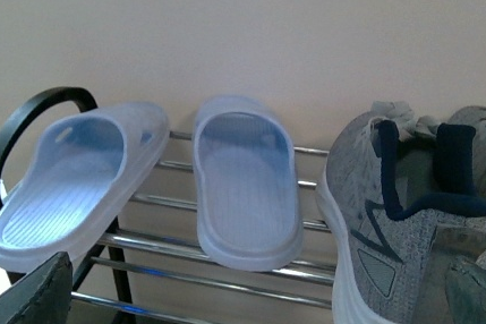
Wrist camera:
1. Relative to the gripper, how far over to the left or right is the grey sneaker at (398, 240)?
right: 7.9 cm
